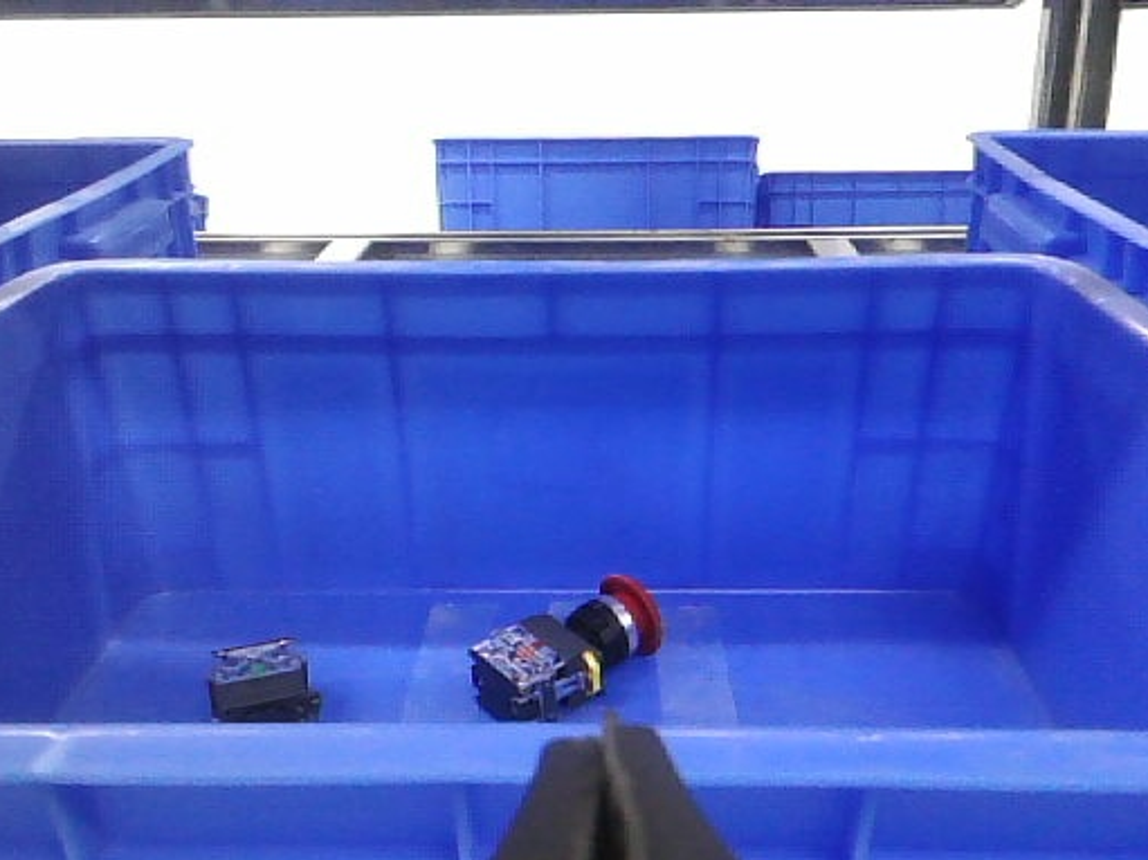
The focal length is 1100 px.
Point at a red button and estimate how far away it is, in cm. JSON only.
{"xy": [571, 641], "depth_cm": 45.4}
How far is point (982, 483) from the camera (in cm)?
50.0
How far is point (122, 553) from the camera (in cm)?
50.9
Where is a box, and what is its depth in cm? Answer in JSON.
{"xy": [365, 760], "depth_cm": 18.3}
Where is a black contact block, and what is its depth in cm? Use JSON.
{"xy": [263, 676], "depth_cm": 42.7}
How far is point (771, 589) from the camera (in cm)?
52.9
